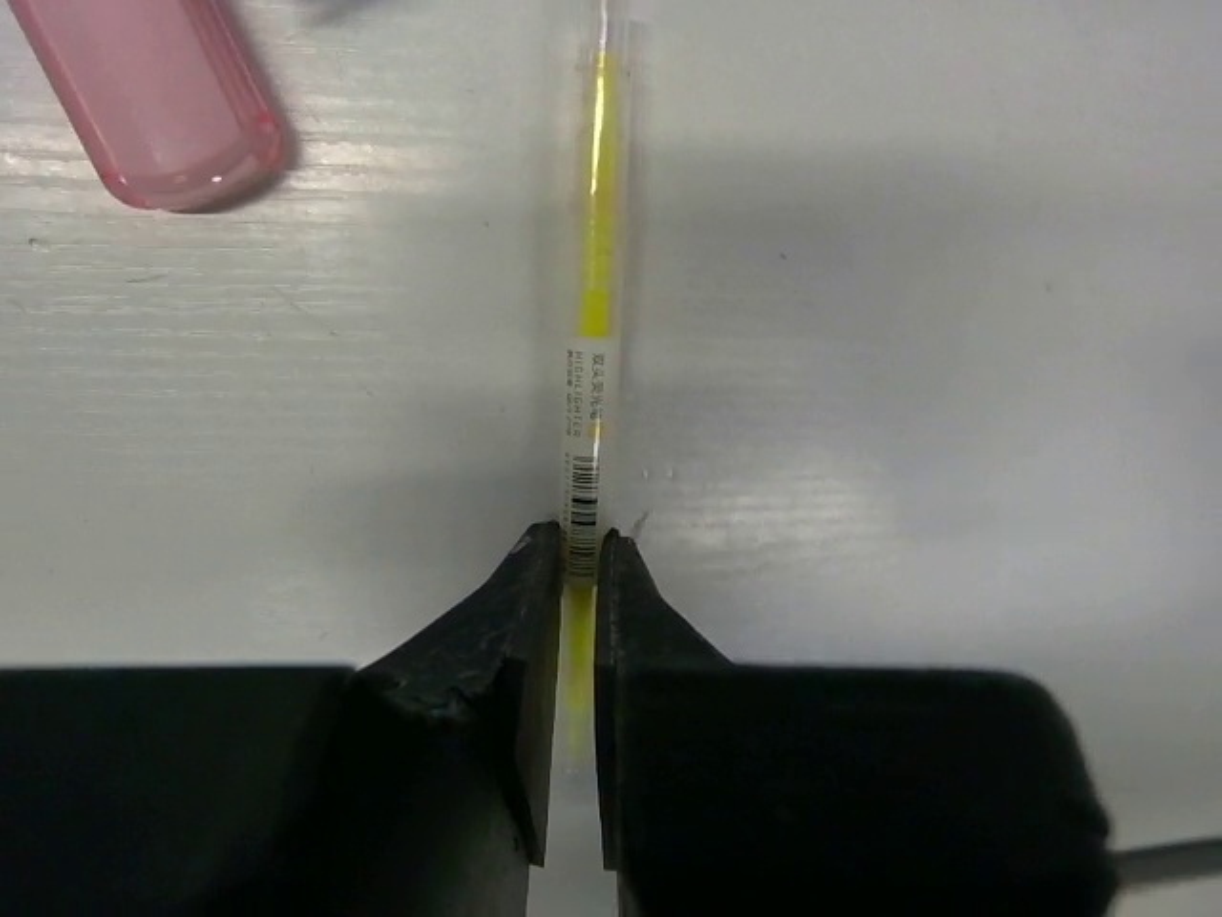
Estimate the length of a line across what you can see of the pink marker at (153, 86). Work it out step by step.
Physical span ≈ 2.9 cm
Edge pixels: (73, 129), (245, 38)
Apparent span = √((245 - 73)² + (129 - 38)²) = 195 px
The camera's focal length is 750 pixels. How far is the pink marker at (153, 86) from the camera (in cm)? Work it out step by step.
Depth = focal length × physical span / apparent span = 750 × 2.9 / 195 = 11.2 cm
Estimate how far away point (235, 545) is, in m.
0.143
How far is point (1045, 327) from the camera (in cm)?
16.2
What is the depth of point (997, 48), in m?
0.142
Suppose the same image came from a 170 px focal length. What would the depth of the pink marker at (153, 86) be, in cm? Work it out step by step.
Depth = focal length × physical span / apparent span = 170 × 2.9 / 195 = 2.5 cm
